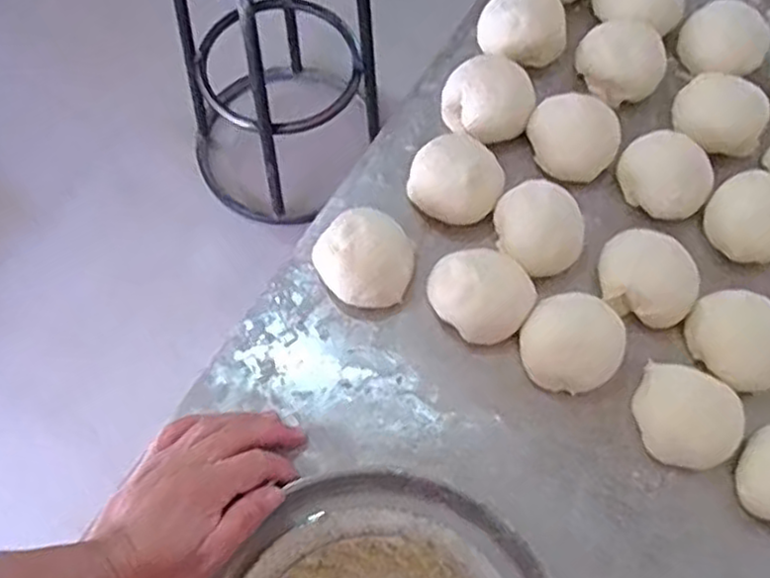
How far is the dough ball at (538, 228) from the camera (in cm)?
52.5
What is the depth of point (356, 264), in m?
0.50
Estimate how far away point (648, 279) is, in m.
0.50
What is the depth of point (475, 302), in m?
0.49
